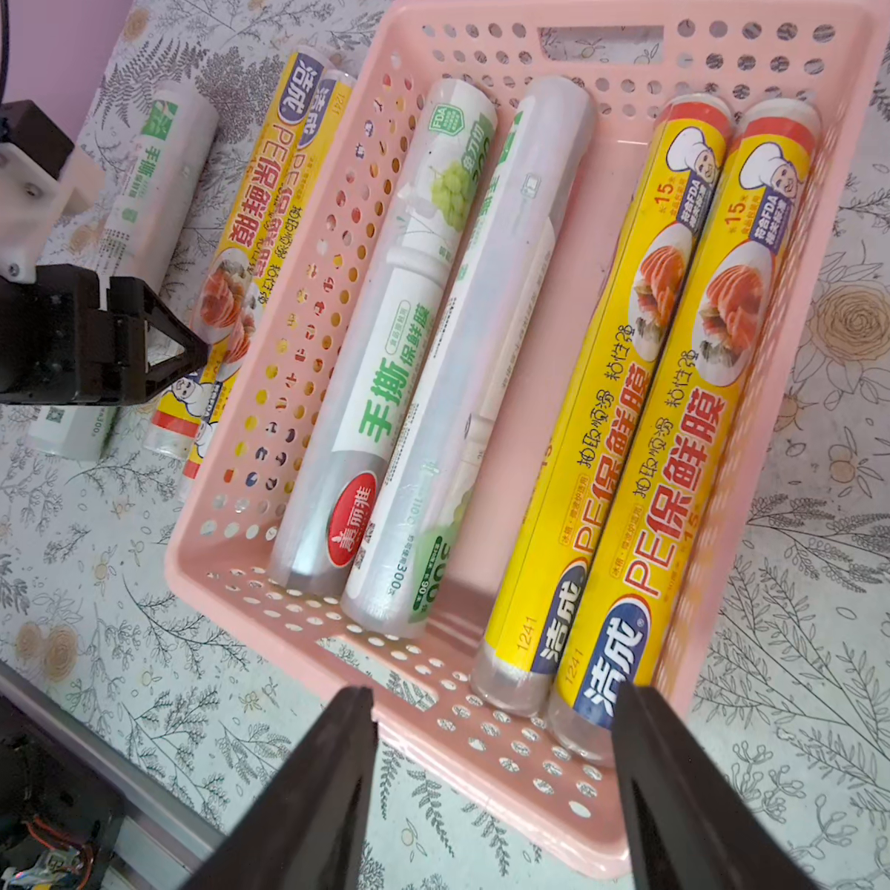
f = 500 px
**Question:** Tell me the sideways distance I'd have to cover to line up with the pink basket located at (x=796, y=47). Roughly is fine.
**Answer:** Just about 5 inches right.

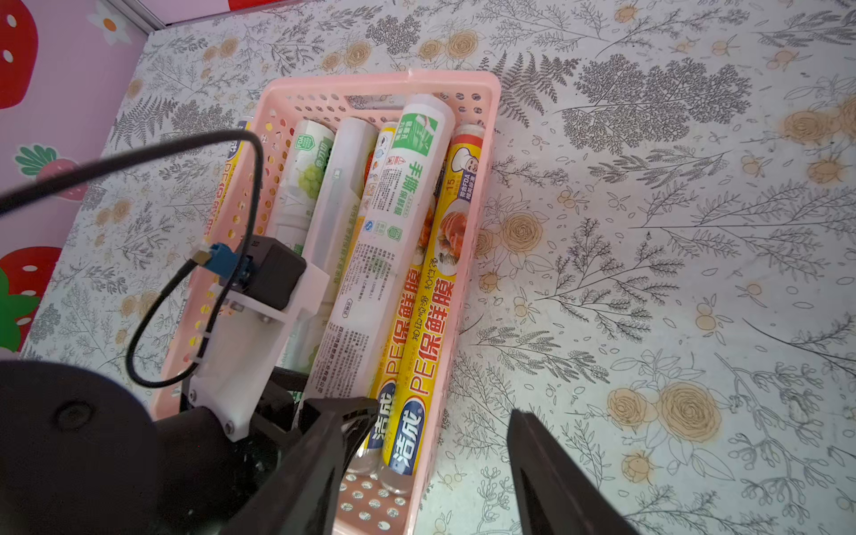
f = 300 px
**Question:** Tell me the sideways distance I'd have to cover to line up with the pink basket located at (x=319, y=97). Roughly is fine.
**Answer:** Just about 5 inches left.

